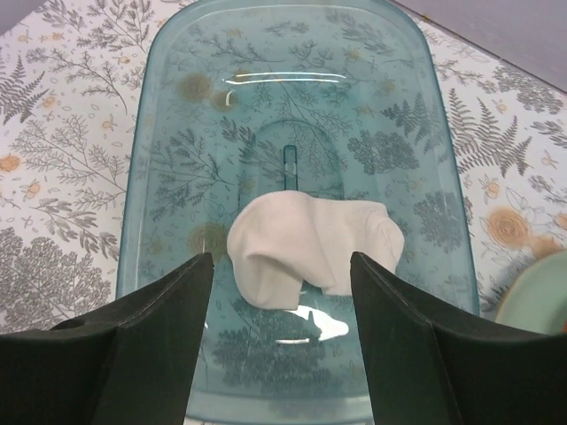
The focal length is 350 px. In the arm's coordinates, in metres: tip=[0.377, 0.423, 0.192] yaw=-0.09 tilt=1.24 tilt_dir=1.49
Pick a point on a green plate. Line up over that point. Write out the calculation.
Green plate: at (534, 305)
Where the gripper would land: (286, 306)
Gap right in the image ≈ 0.213 m
Gap up in the image ≈ 0.001 m
Image right, in the arm's axes = (cos(yaw), sin(yaw)) = (cos(-0.09), sin(-0.09)) = (0.996, -0.090)
Image up, in the arm's axes = (-sin(yaw), cos(yaw)) = (0.090, 0.996)
Move = gap right * image right + gap up * image up = 0.213 * (0.996, -0.090) + 0.001 * (0.090, 0.996) = (0.212, -0.018) m
New position = tip + move = (0.377, 0.423) + (0.212, -0.018) = (0.589, 0.405) m
Length of the move = sqrt(0.212^2 + (-0.018)^2) = 0.213 m
Lined up before moving (within 0.02 m)? 0.213 >= 0.02, so no
